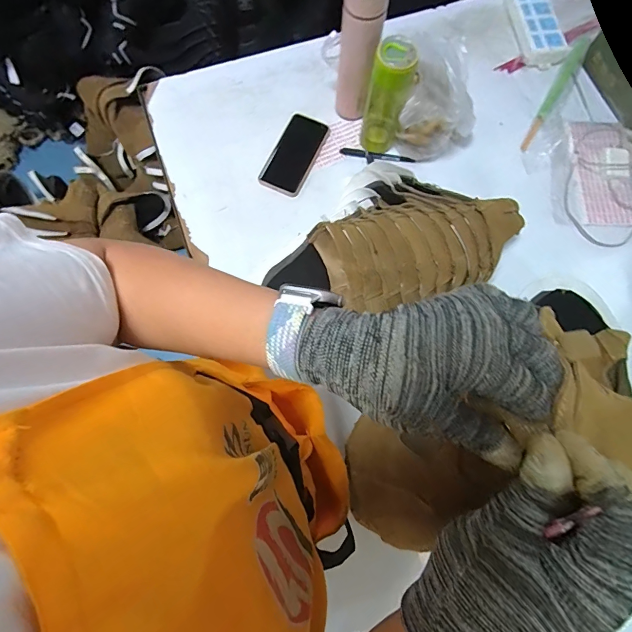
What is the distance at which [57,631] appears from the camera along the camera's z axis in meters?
0.139

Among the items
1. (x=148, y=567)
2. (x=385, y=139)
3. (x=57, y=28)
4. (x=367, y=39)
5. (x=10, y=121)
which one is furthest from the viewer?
(x=10, y=121)

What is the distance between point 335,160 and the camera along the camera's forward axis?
73.4 centimetres

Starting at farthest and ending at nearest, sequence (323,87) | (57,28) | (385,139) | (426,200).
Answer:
1. (57,28)
2. (323,87)
3. (385,139)
4. (426,200)

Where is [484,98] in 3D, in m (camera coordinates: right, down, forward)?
(0.344, -0.444, 0.785)

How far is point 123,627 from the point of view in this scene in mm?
158

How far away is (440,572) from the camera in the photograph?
209mm

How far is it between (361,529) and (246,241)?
0.511 metres

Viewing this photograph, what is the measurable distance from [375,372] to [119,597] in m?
0.154

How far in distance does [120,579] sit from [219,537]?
6.8cm

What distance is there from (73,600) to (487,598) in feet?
0.601

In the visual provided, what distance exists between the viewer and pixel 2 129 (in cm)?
162.8

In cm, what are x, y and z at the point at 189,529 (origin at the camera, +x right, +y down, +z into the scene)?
(-6.7, 11.3, 20.3)

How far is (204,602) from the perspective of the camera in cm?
19.5

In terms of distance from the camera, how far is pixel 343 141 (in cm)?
74.7

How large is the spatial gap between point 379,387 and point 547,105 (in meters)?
0.853

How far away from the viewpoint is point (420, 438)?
14.86 inches

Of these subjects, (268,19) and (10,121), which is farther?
(10,121)

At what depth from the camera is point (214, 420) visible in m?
0.261

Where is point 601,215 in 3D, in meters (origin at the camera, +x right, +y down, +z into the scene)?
(0.536, -0.189, 0.722)

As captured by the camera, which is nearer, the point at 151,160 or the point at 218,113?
the point at 218,113

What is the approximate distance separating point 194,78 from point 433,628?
3.050 feet

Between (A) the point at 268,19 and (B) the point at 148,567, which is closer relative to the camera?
(B) the point at 148,567
